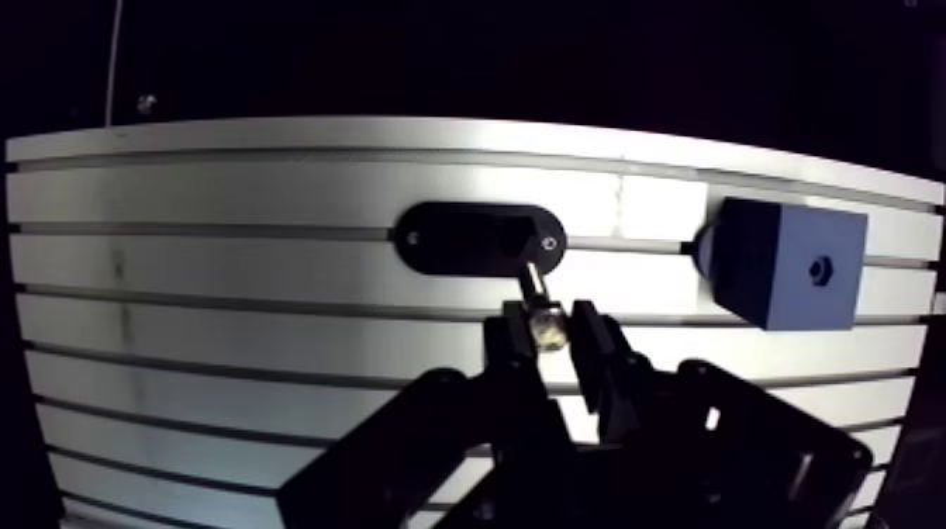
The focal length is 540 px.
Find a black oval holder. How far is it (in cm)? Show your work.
Position in the image: (472, 237)
Endpoints: (476, 276), (480, 203)
Apparent size = sqrt((480 - 476)^2 + (276 - 203)^2) = 73 px
Actual size: about 4.4 cm
Depth = focal length * actual size / apparent size = 540 * 4.4 / 73 = 32.5 cm
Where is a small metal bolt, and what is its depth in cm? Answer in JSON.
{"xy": [539, 298], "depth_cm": 18.5}
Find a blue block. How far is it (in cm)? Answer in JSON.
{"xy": [781, 263], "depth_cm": 26.7}
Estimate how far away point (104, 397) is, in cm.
35.7
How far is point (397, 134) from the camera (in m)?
0.32
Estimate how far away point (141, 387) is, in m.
0.35
